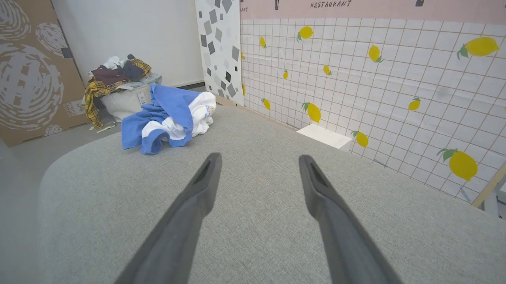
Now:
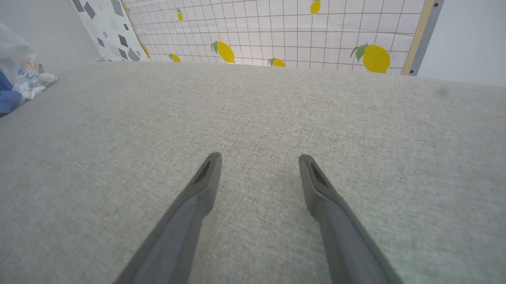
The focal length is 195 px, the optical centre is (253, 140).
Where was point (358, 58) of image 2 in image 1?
[444, 158]
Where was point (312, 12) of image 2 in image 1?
[409, 108]
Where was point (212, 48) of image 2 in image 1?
[302, 106]
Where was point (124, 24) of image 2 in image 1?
[235, 66]
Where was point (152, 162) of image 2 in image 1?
hidden
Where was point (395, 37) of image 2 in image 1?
[488, 153]
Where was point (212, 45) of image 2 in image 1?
[303, 103]
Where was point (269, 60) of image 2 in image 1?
[353, 132]
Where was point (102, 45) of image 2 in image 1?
[209, 74]
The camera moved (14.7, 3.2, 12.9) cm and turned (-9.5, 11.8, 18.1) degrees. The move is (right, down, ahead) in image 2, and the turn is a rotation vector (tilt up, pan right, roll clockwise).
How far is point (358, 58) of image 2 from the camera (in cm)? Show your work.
In image 1: (444, 158)
Lens distortion: too large to triangulate
Depth ≈ 65.2 cm
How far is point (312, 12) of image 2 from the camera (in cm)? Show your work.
In image 1: (409, 108)
Lens distortion: small
Without the rotation = (409, 108) rotated by (9.5, -11.8, -18.1) degrees = (338, 42)
Parallax in y = 42 − 12 = 30 px
Pixels from centre = 42 − 140 = -98 px
Depth = (focal length × move down − pixels from centre × move ahead) ÷ parallax = (195 × 3.2 − (-98) × 12.9) ÷ 30 = (624 − (-1264.2)) ÷ 30 = 1888.2 ÷ 30 = 62.9 cm
